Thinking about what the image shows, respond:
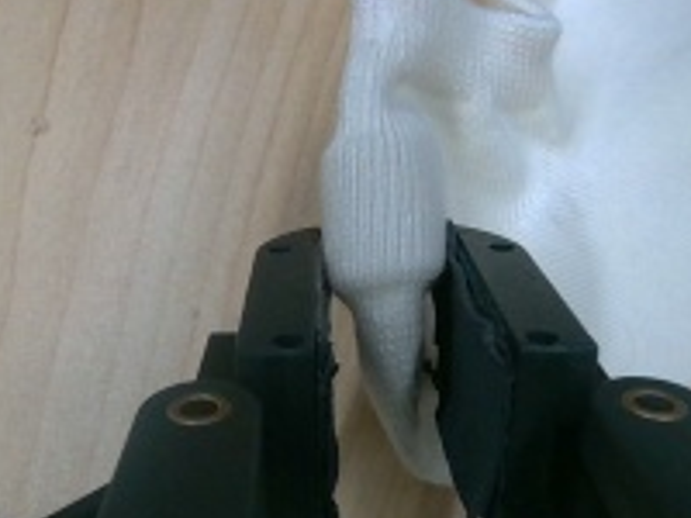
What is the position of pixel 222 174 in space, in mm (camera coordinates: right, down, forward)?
(-22, -15, 136)

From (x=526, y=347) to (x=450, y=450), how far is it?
0.081 feet

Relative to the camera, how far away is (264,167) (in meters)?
0.136

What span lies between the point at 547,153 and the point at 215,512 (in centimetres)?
7.9

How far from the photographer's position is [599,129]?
0.117 metres

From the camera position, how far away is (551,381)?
7.5cm

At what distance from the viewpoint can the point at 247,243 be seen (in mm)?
130

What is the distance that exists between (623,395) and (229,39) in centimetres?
10.5

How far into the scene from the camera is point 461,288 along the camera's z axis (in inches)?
3.56

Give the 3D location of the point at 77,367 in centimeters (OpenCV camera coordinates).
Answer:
(-4.5, 1.8, 12.4)

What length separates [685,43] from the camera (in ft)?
0.405

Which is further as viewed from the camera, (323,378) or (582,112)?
(582,112)

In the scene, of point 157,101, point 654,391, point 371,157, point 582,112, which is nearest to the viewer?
point 654,391

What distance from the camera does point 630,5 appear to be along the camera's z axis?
13.1cm

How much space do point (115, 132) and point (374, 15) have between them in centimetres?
6.0

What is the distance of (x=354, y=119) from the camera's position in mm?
98

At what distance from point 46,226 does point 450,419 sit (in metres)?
0.083

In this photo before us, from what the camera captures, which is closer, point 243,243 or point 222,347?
point 222,347

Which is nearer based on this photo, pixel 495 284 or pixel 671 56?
pixel 495 284

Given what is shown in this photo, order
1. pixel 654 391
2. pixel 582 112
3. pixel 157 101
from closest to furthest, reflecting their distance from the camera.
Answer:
pixel 654 391
pixel 582 112
pixel 157 101

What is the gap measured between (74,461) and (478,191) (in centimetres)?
7.6

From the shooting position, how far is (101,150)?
14.0cm

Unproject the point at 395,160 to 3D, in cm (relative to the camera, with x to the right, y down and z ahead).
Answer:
(0.6, -1.2, 9.5)
